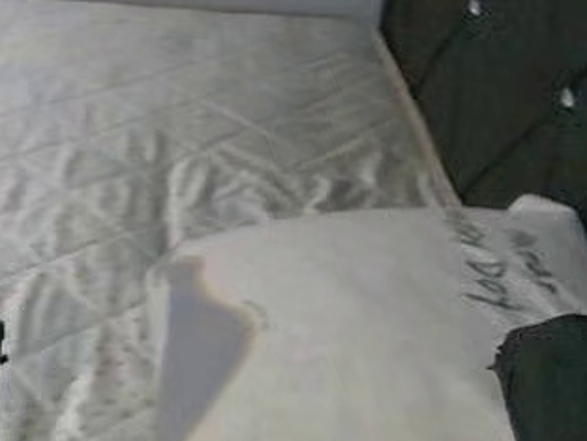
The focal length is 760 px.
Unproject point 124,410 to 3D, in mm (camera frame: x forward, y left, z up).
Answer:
(560, 128, -144)

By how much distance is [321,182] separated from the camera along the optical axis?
34.66 inches

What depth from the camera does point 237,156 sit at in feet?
2.97

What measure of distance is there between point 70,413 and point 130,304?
13.7cm

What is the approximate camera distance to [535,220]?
59.0cm

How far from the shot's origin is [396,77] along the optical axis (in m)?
1.13

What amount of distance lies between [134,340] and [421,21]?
65.1 centimetres

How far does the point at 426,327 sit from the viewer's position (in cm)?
42.4

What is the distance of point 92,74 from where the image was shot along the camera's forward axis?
1.04 m

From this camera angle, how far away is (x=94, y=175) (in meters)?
0.83

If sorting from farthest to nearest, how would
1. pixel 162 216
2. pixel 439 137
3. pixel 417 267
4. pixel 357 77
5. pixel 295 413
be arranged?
pixel 357 77, pixel 439 137, pixel 162 216, pixel 417 267, pixel 295 413

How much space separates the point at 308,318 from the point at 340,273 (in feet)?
0.16

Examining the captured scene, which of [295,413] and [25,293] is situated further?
[25,293]

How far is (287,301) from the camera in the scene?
0.46 m

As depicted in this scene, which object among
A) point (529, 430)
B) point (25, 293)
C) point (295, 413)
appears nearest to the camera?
point (529, 430)

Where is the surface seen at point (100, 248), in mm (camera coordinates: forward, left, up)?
(723, 186, -27)

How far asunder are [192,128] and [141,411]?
463 mm

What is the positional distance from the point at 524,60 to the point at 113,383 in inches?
18.70

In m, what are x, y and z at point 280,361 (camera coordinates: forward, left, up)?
(0.414, 0.007, -0.077)

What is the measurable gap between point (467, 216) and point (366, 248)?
0.10 meters

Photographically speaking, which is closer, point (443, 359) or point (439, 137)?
point (443, 359)

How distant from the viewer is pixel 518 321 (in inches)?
17.07

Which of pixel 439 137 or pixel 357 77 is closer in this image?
pixel 439 137
